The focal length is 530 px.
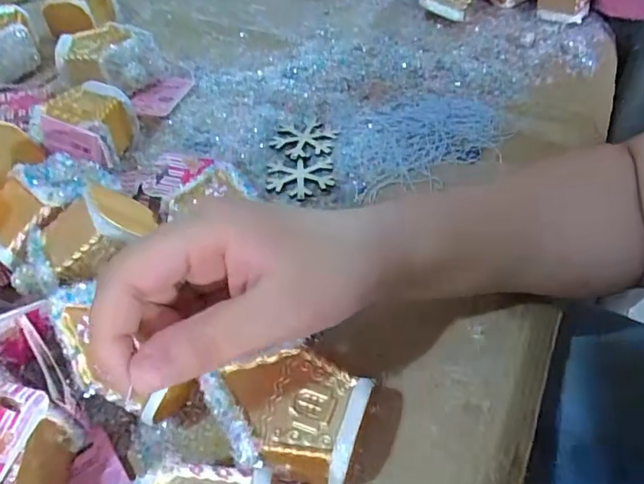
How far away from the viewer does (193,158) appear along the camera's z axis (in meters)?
0.433

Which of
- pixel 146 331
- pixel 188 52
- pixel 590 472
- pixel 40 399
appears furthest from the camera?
pixel 188 52

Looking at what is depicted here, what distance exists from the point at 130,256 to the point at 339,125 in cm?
29.1

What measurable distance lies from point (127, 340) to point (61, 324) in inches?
4.17

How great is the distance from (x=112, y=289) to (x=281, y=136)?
0.279 metres

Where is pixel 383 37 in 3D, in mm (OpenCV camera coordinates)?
(64, -211, 547)

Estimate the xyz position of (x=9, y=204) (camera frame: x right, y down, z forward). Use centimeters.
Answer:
(-19.2, -2.3, 32.6)

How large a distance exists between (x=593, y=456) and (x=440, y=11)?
0.439 meters

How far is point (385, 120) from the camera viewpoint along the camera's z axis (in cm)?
45.1

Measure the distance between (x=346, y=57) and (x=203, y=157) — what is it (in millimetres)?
187

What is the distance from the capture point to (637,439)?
0.395 m

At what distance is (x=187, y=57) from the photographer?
53.4 centimetres

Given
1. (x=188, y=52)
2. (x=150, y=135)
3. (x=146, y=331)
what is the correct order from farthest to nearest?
(x=188, y=52)
(x=150, y=135)
(x=146, y=331)

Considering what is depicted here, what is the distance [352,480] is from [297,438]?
0.167 feet

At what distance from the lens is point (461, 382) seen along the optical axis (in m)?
0.304

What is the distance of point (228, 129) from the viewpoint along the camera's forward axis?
0.463 m

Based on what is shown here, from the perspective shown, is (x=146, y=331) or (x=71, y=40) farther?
(x=71, y=40)

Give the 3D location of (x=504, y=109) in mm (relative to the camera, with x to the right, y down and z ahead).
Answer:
(162, -118, 471)

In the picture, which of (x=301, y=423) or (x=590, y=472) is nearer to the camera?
(x=301, y=423)

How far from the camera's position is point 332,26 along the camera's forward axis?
0.565m

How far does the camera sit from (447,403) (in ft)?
0.974

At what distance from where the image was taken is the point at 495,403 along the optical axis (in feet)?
0.969

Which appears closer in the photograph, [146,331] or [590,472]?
[146,331]
